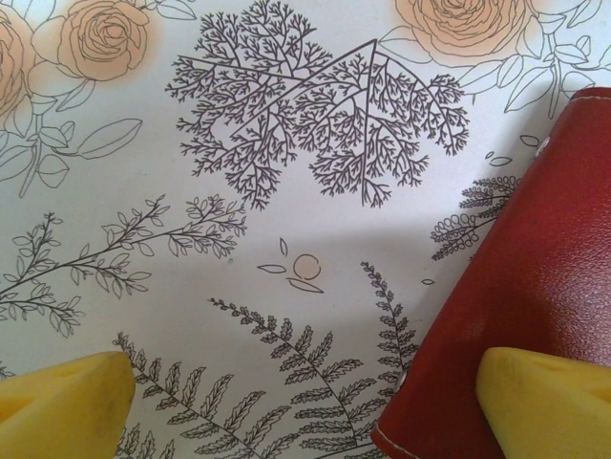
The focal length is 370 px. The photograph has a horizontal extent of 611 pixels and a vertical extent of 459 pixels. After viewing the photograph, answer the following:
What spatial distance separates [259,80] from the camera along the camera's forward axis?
0.351ft

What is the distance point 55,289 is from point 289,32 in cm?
10.0

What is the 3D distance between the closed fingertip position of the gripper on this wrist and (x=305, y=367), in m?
0.009

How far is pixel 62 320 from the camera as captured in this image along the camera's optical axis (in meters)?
0.104

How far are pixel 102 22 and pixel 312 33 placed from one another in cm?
6.2

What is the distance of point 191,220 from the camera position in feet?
0.345

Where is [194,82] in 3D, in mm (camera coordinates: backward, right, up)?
(-107, -33, 43)

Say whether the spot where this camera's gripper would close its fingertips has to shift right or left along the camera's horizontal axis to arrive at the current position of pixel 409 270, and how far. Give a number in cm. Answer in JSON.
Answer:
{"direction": "right", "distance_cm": 2.6}

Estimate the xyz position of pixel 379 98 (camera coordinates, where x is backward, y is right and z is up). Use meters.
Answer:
(-0.106, 0.020, 0.038)

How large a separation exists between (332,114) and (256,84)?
0.078 feet

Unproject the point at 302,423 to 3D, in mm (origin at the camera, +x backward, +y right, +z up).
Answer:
(-101, -2, -53)

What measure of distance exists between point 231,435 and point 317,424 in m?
0.024

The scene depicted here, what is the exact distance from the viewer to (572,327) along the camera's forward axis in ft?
0.292

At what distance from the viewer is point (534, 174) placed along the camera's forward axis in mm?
92

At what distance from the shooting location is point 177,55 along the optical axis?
108 millimetres

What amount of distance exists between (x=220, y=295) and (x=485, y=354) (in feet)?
0.233

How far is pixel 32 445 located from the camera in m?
0.061

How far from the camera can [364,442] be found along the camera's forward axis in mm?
101

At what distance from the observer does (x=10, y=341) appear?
0.343ft

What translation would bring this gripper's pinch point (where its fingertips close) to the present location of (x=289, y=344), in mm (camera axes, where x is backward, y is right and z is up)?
(-9, -7, 3)

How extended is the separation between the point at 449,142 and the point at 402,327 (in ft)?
0.174

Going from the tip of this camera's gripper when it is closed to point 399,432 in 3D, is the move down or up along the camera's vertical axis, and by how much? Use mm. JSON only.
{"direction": "down", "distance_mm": 17}
